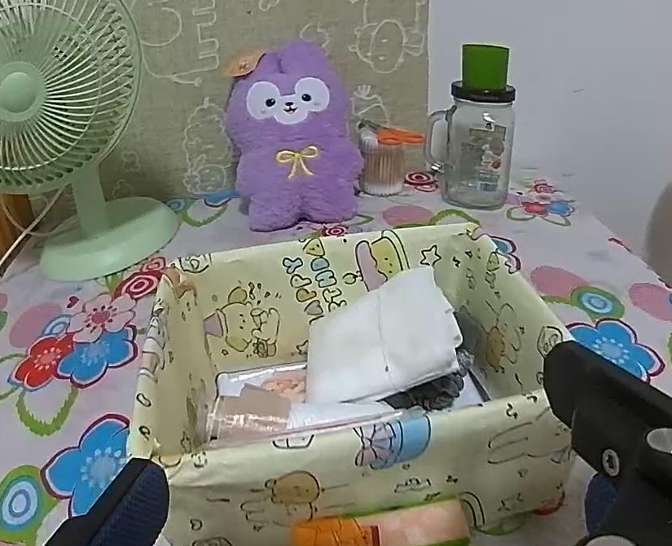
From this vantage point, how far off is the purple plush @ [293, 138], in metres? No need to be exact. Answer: 0.51 metres
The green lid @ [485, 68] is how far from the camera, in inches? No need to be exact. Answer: 19 inches
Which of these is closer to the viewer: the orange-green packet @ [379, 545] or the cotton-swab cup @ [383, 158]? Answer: the orange-green packet
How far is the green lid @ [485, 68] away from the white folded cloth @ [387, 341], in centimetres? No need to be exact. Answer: 37 centimetres
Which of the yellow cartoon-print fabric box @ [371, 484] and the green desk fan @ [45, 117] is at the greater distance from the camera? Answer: the green desk fan
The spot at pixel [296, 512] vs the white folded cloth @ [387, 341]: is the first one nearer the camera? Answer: yes
